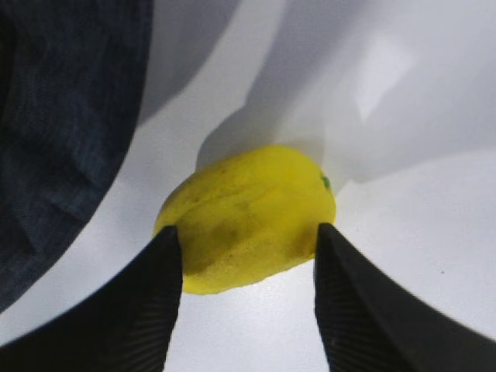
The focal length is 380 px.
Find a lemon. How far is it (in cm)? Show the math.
Pixel: (246, 213)
Edge pixels: (222, 160), (269, 275)
Apparent size = √((269 − 222)² + (275 − 160)²) = 124 px
Real size ≈ 4.3 cm
Depth = focal length × real size ÷ apparent size = 380 × 4.3 ÷ 124 = 13.2 cm
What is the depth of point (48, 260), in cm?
11.7
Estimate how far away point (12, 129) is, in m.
0.12
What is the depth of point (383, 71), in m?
0.14
